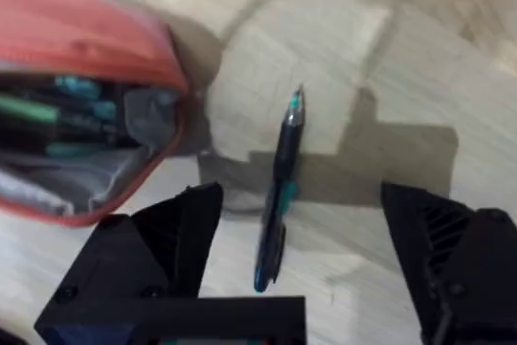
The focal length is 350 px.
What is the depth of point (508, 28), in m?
0.16
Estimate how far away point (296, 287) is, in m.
0.25
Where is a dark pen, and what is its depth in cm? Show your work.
Location: (281, 192)
Opposite edges: (271, 187), (294, 191)
Size in the image = √((294 − 271)² + (191 − 187)²) = 23 px
Physical size ≈ 1.4 cm
Depth = focal length × physical size / size in the image = 350 × 1.4 / 23 = 21.3 cm
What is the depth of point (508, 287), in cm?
10.8
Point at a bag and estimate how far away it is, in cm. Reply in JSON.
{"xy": [81, 39], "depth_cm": 12.6}
